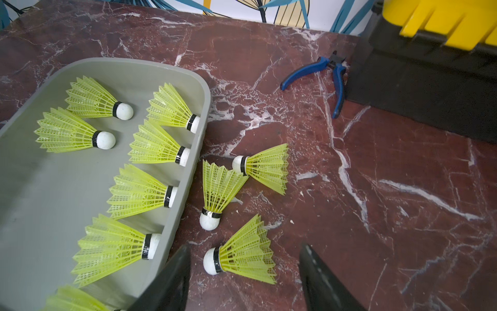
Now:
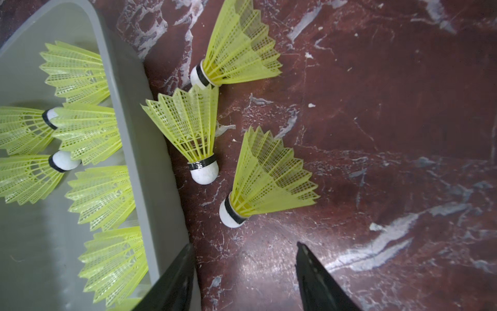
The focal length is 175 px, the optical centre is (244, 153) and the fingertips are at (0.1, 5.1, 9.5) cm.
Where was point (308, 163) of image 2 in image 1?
[275, 256]
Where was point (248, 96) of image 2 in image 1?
[259, 191]
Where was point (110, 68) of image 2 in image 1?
[201, 130]
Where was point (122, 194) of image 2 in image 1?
[146, 199]
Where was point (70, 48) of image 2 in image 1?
[175, 93]
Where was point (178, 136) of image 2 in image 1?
[213, 191]
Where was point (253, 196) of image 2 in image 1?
[242, 258]
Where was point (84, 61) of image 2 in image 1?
[178, 104]
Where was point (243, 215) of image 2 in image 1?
[222, 267]
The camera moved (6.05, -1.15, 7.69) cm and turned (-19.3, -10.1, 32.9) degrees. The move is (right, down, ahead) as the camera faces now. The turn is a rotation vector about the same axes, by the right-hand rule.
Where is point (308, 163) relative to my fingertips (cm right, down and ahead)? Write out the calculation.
Same point in image 1: (275, 256)
Lens distortion: small, but non-square pixels can throw off triangulation
Depth ≈ 14.9 cm
Right of the camera = (x - centre x) × depth / focal length = (308 - 244) × 14.9 / 175 = 5.4 cm
Down from the camera = (y - centre y) × depth / focal length = (163 - 153) × 14.9 / 175 = 0.9 cm
From the fingertips = (right, down, depth) - fingertips = (5.4, 0.9, 14.9) - (0.1, 5.1, 9.5) = (5.3, -4.2, 5.4) cm
Between the fingers? no
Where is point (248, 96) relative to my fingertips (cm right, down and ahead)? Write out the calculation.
Same point in image 1: (259, 191)
Lens distortion: small
Without the rotation = (259, 191) rotated by (19.3, 10.1, -32.9) degrees = (291, 111)
Parallax in x = 291 - 248 = 43 px
Pixels from centre = 291 - 244 = 47 px
Depth = (focal length × move right - pixels from centre × move ahead) / parallax = (175 × 6.05 - 47 × 7.69) / 43 = (1058.75 - 361.43) / 43 = 697.32 / 43 = 16.2 cm
Right of the camera ≈ 0.4 cm
Down from the camera ≈ -4.9 cm
From the fingertips = (right, down, depth) - fingertips = (0.4, -4.9, 16.2) - (0.1, 5.1, 9.5) = (0.3, -10.0, 6.7) cm
Between the fingers? no
